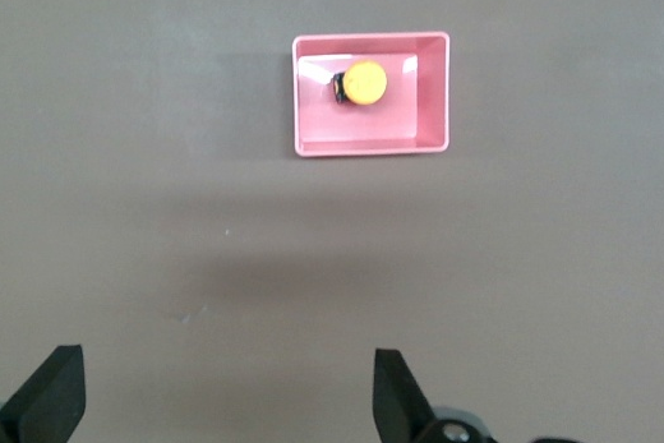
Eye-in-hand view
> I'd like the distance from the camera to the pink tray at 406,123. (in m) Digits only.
0.524
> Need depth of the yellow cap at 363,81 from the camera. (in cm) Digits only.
43.9
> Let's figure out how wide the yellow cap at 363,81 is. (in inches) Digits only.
1.5
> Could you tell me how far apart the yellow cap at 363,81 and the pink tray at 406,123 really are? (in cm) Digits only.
10.9
